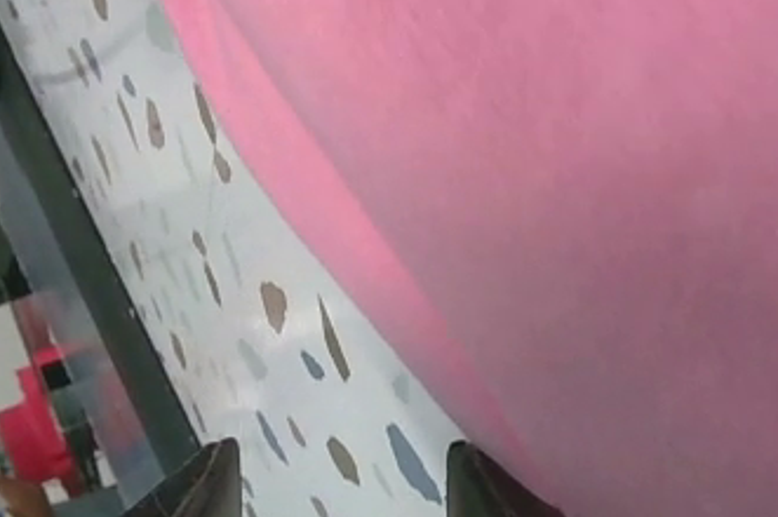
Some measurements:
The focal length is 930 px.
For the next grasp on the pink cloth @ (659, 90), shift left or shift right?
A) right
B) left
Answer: A
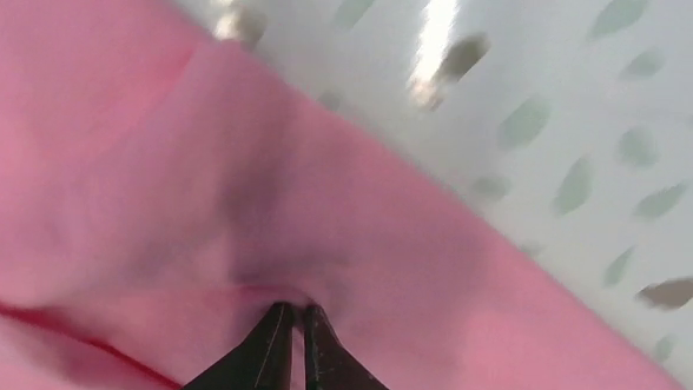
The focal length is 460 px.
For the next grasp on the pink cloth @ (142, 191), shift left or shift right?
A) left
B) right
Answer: A
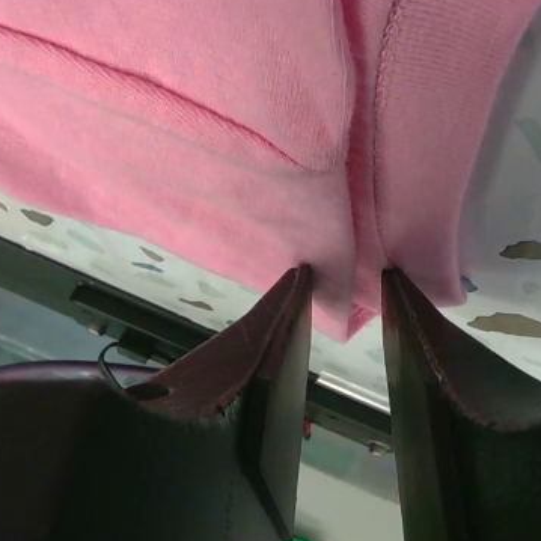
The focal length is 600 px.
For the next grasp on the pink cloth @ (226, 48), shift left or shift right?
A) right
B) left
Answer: B
